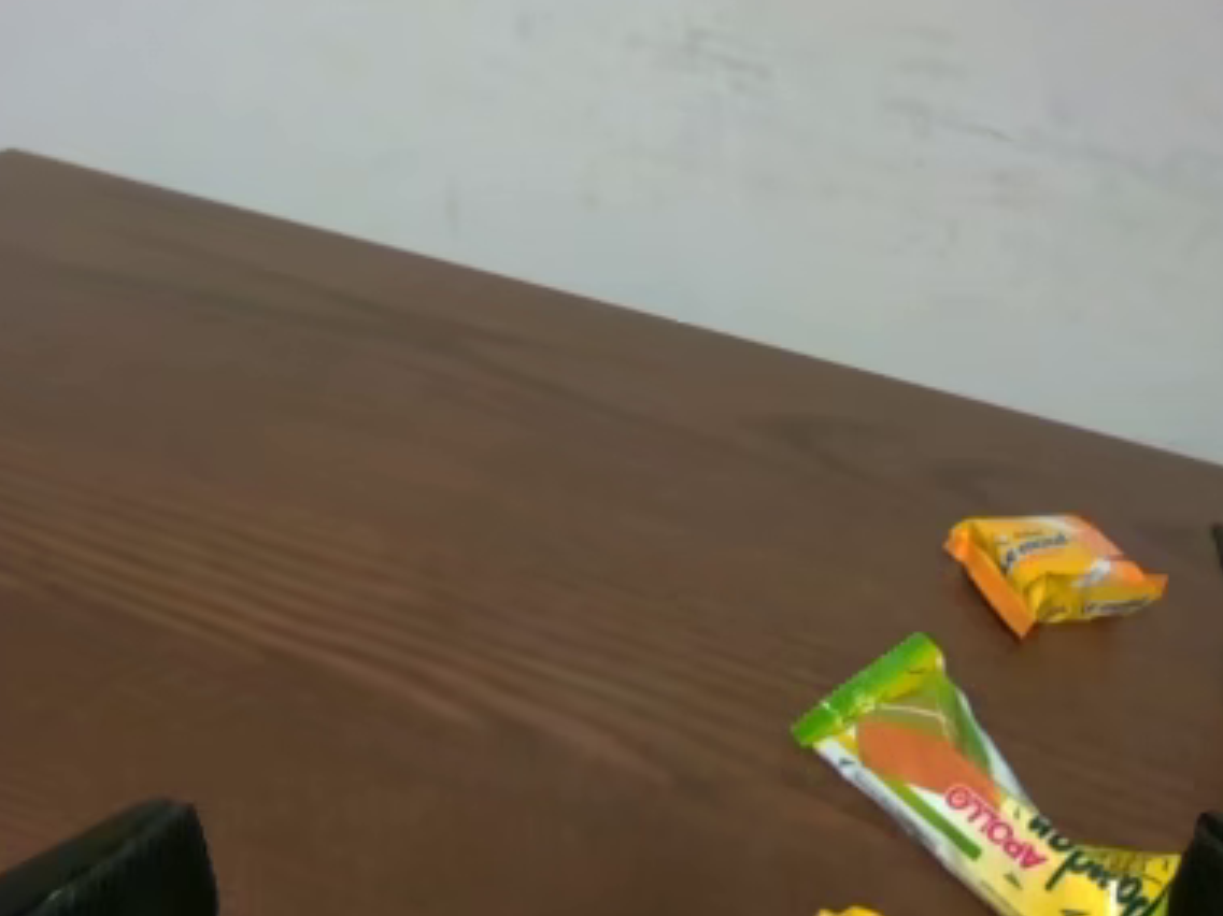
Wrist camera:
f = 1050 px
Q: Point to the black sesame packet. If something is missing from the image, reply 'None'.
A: None
Q: Tell me the actual length of the orange packet @ 1047,569. In meters, please. If something is missing from the image, reply 'None'.
A: I'd guess 0.080 metres.
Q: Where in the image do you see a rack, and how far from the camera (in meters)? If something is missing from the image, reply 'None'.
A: None
Q: Give the pixel coordinates of a green packet. If something is missing from the image, reply 'None'.
A: 982,804
